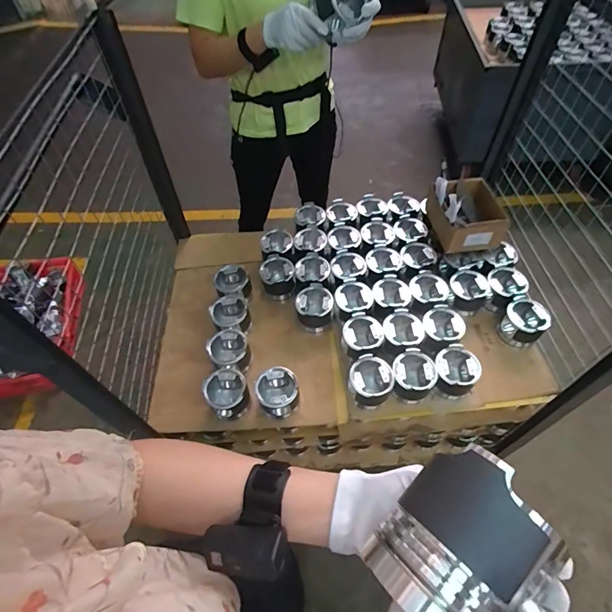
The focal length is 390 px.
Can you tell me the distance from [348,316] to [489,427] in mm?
537

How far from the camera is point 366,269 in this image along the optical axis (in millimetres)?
1091

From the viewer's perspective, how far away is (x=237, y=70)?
1071 millimetres

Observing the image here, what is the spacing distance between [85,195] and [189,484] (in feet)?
2.088

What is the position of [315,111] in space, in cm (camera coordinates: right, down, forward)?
(2.9, -58.8, 117.8)

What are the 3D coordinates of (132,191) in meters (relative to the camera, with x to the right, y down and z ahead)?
(-0.442, -0.290, 0.976)

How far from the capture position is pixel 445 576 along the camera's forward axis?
0.250 m

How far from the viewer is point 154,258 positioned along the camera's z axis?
1.094 metres

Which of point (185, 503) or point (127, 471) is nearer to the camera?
point (127, 471)

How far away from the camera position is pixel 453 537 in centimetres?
25.4

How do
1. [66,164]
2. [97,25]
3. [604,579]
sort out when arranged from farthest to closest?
[604,579], [97,25], [66,164]

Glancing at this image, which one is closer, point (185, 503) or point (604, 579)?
point (185, 503)

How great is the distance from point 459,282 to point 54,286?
0.939 metres

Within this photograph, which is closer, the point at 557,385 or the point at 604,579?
the point at 557,385

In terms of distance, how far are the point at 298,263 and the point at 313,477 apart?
80.8cm

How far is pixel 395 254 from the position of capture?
1.105m

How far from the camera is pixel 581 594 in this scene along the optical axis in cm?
120.0

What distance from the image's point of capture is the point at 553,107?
93.1cm

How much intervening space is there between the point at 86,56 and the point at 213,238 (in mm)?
619

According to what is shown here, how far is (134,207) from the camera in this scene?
3.255ft

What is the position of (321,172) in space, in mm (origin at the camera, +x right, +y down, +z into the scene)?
(59, -507, 1474)

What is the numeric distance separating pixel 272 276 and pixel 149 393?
444 mm

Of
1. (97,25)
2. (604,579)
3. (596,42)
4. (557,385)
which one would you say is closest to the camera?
(97,25)
